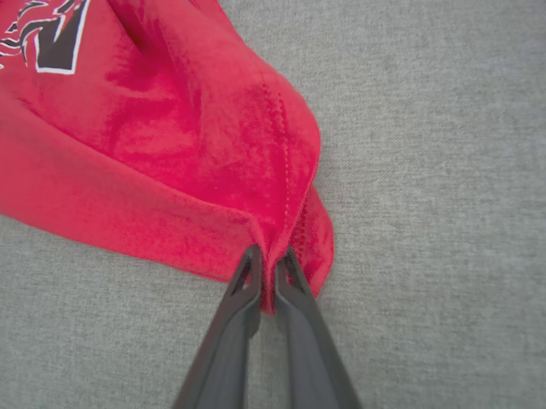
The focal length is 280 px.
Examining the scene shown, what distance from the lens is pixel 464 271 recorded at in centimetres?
9.1

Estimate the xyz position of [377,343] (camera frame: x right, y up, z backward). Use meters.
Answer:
(0.034, -0.045, -0.088)

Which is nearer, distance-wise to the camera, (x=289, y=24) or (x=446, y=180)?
(x=446, y=180)

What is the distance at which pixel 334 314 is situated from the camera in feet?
0.304

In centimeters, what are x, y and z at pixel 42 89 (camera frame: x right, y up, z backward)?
(-12.1, 6.0, -14.4)

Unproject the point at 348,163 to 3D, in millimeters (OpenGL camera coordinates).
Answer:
(29, 16, -110)

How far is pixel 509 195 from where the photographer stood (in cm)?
9.7

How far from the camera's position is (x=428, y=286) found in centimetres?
9.1

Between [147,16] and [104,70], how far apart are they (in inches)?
1.26

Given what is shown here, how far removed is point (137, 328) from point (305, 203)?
8.2 cm

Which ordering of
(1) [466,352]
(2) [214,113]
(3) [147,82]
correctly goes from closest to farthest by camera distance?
(1) [466,352] → (2) [214,113] → (3) [147,82]

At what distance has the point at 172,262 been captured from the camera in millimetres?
110

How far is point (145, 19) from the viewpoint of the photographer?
0.132 meters

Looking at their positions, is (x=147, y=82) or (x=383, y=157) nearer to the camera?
(x=383, y=157)

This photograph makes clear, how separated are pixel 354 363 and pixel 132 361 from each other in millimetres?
82

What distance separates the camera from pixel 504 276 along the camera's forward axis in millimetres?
89

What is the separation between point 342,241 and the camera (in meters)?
0.101

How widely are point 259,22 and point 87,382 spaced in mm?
186

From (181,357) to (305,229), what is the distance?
66 millimetres

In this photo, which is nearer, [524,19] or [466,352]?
[466,352]

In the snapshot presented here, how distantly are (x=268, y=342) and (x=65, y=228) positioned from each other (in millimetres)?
107

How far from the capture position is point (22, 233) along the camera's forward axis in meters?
0.133

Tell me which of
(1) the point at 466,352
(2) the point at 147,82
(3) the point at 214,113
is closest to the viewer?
(1) the point at 466,352
